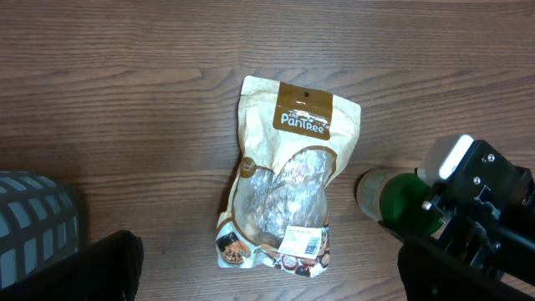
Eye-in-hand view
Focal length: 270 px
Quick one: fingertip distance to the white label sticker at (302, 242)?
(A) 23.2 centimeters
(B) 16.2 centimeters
A

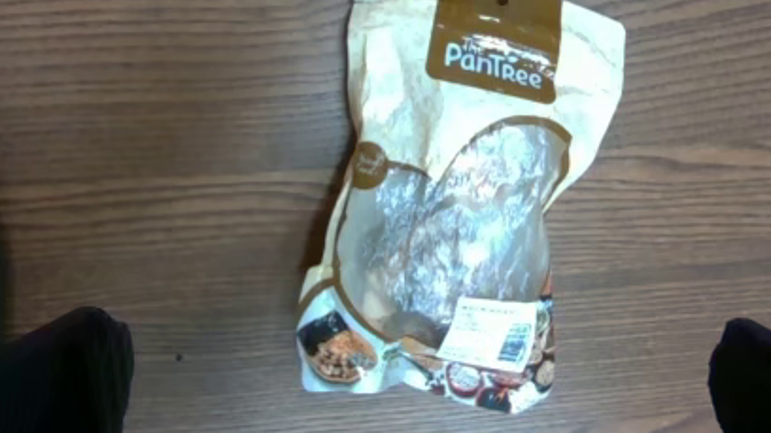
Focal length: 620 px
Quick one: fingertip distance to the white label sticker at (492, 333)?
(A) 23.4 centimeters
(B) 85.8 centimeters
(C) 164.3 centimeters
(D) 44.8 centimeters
A

